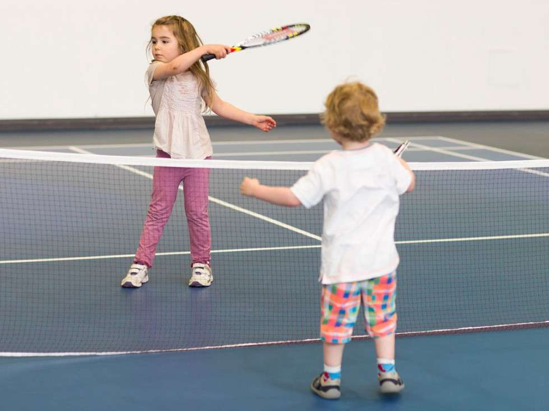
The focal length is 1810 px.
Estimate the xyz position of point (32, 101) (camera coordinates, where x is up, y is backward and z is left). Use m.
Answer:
(1.53, -26.61, 3.55)

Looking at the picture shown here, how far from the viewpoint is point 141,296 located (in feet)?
31.4

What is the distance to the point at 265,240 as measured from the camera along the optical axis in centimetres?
1238

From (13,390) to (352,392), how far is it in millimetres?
1305

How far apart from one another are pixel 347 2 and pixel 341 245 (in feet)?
74.9

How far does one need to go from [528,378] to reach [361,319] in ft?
5.96

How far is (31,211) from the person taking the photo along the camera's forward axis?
1456 centimetres

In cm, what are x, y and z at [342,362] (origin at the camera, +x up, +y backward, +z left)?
(-67, -768, -29)

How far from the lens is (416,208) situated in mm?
14816

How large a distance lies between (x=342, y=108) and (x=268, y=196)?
41 centimetres

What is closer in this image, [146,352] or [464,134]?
[146,352]

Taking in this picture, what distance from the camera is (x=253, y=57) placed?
28.4m

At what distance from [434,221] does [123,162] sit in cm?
593

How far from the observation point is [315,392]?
6954 mm

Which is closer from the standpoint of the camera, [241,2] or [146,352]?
[146,352]

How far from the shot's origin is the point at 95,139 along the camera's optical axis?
24.6 meters

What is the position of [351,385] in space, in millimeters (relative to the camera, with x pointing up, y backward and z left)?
(-712, -7140, -304)

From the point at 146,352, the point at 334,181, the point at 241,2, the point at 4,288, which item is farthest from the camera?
the point at 241,2

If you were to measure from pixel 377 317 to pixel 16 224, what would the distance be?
7.07m

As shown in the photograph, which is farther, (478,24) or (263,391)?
(478,24)

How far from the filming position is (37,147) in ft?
75.1

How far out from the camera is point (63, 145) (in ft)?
76.0

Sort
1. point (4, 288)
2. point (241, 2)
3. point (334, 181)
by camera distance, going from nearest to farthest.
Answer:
point (334, 181)
point (4, 288)
point (241, 2)
